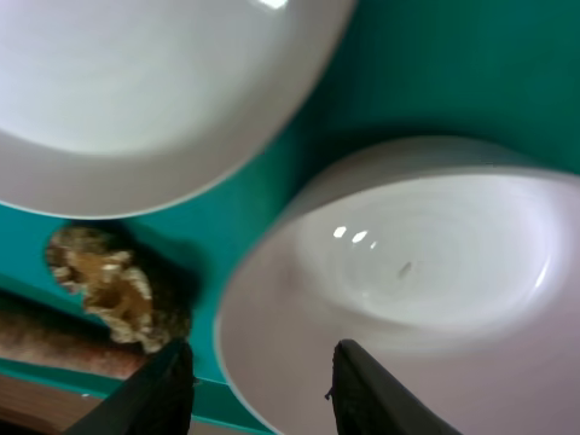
What distance separates the surface at <27, 326> from the camera?
Answer:
177 millimetres
Depth to the surface at <68, 250>, please.
Answer:
148 millimetres
Less than 64 millimetres between the lens and the surface at <92, 67>? (yes/no)
Answer:
no
Which is closer to where the photo was taken from, the surface at <199, 288> or the surface at <201, 406>?
Answer:
the surface at <199, 288>
